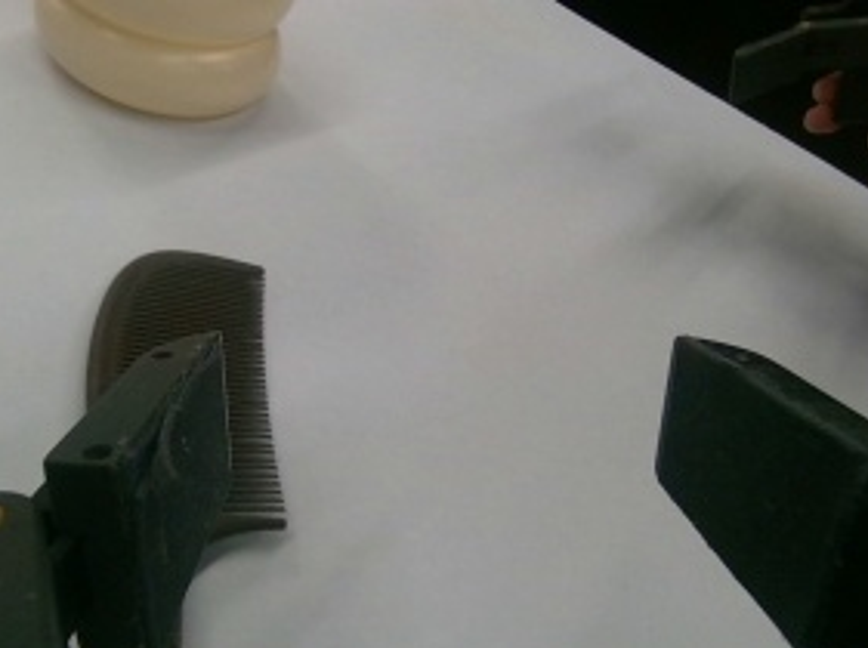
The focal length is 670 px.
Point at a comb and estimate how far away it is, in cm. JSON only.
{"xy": [168, 300], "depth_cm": 21.5}
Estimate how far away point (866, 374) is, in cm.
33.0
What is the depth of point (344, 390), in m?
0.22
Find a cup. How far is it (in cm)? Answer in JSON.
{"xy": [162, 47], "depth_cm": 25.9}
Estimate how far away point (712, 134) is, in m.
0.46
